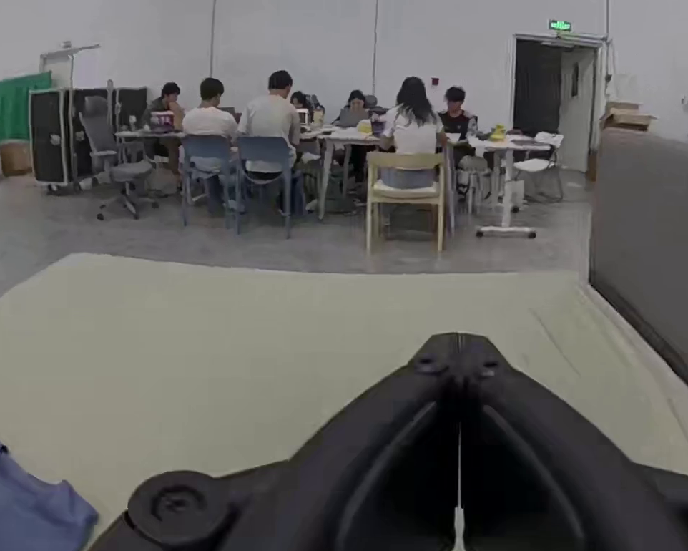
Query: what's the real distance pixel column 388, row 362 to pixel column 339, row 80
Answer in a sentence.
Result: As the crow flies, pixel column 388, row 362 to pixel column 339, row 80 is 5.43m.
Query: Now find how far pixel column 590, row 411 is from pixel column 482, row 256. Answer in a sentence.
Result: The Euclidean distance from pixel column 482, row 256 to pixel column 590, row 411 measures 2.22m.
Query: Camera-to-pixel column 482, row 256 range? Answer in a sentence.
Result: The camera's distance to pixel column 482, row 256 comes out to 2.80m.
